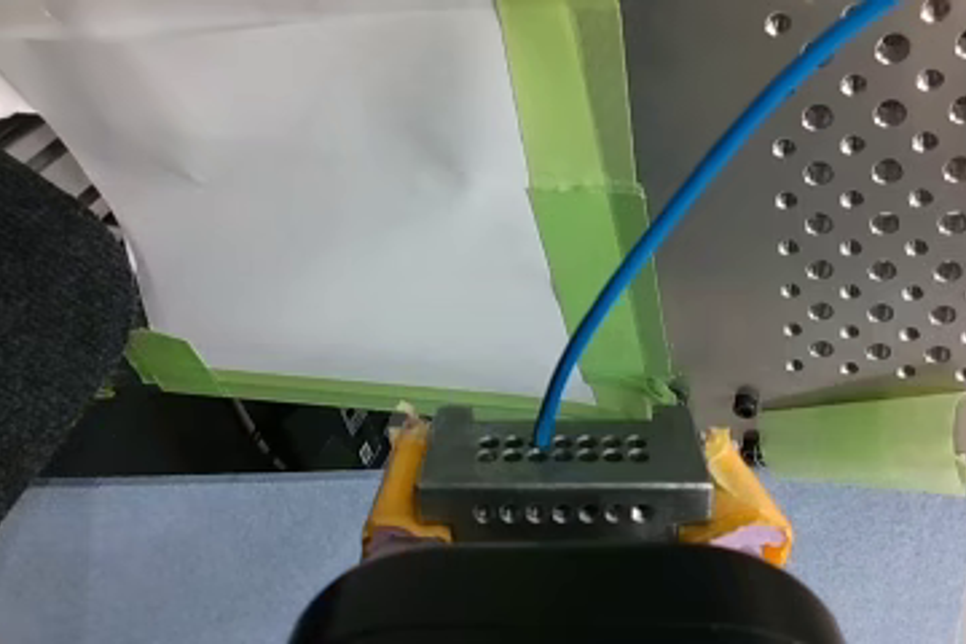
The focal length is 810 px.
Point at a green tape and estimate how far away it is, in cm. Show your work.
Location: (878, 444)
Endpoints: (763, 445), (953, 445)
Size in pixels = 953 − 763 = 190 px
Real size ≈ 7.4 cm
Depth = focal length × real size / size in pixels = 810 × 7.4 / 190 = 31.5 cm
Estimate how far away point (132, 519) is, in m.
0.464
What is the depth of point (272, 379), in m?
0.466
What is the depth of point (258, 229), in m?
0.375
